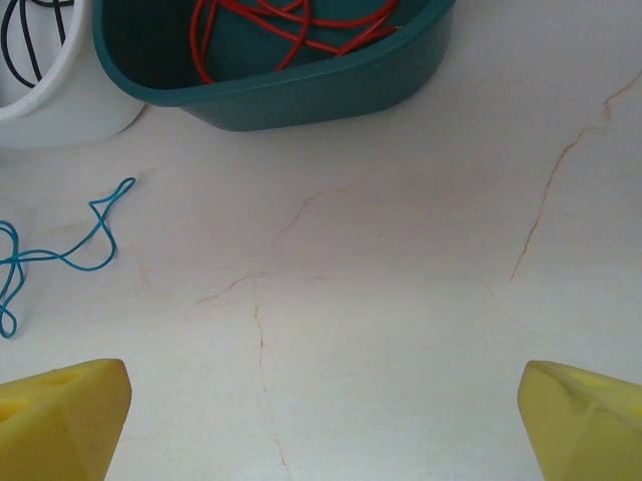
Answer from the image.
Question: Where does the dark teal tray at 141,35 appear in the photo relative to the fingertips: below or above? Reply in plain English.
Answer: In the photo, the dark teal tray at 141,35 is above the fingertips.

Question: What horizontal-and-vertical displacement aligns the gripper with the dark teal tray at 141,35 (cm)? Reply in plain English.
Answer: Shift it 9.1 centimeters to the left and 7.6 centimeters up.

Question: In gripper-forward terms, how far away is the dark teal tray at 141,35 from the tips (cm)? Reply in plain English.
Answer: About 14.9 centimeters.

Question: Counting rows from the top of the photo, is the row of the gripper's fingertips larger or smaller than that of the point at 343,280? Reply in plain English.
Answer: The row number is larger for the gripper's fingertips.

